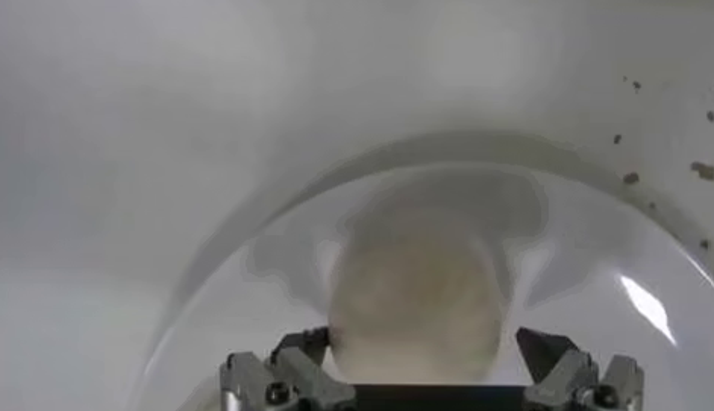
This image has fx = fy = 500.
The range from the camera to pixel (334,78) is 257 millimeters.
Measured in 3D, the distance from pixel (496,122) to pixel (206,111) is 147 millimeters.
The distance from the camera to pixel (516,108) is 254 millimeters.
From the viewpoint of this photo, pixel (206,111) is 258 millimeters away.
Pixel (85,40) lies at a distance from pixel (516,108) of about 220 millimeters.
